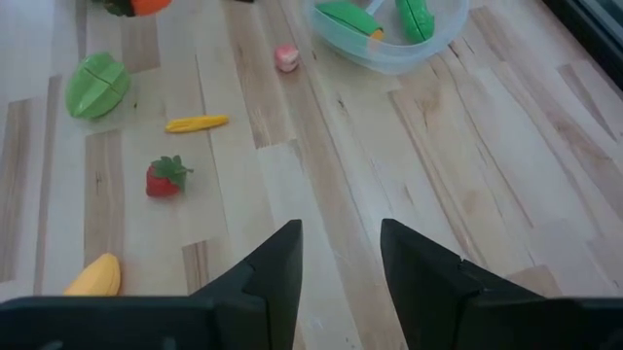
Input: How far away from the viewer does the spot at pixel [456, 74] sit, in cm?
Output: roughly 36.4 centimeters
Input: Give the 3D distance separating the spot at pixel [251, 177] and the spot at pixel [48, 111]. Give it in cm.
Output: roughly 25.6 centimeters
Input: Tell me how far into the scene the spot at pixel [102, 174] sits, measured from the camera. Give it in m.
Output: roughly 0.323 meters
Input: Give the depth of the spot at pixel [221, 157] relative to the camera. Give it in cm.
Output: roughly 32.8 centimeters
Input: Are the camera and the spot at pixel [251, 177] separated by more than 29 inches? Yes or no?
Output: no
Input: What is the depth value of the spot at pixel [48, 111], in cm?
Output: roughly 35.8 centimeters
